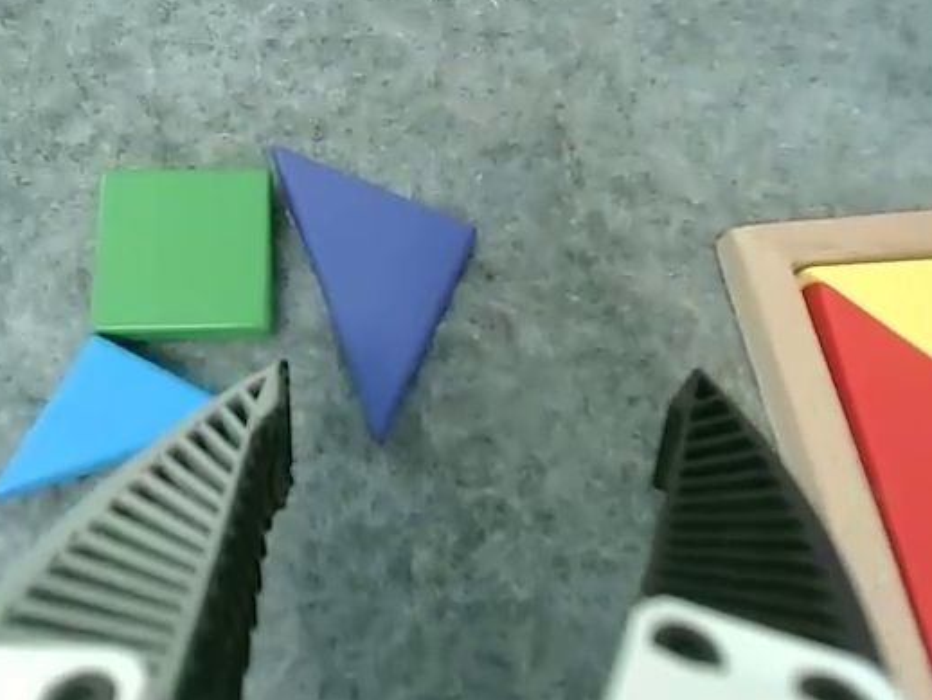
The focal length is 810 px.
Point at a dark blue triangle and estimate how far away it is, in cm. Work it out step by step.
Location: (382, 278)
Opposite edges: (323, 295), (474, 240)
Size in the image = √((474 − 323)² + (295 − 240)²) = 161 px
Physical size ≈ 3.3 cm
Depth = focal length × physical size ÷ size in the image = 810 × 3.3 ÷ 161 = 16.6 cm
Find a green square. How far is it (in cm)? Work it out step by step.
Location: (184, 251)
Opposite edges: (92, 253), (274, 253)
Size in the image = 274 − 92 = 182 px
Physical size ≈ 3.6 cm
Depth = focal length × physical size ÷ size in the image = 810 × 3.6 ÷ 182 = 16.0 cm
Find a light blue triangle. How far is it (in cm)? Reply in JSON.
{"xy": [101, 411], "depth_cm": 14.8}
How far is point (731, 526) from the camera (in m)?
0.095
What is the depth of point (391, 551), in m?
0.151
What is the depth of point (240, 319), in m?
0.157
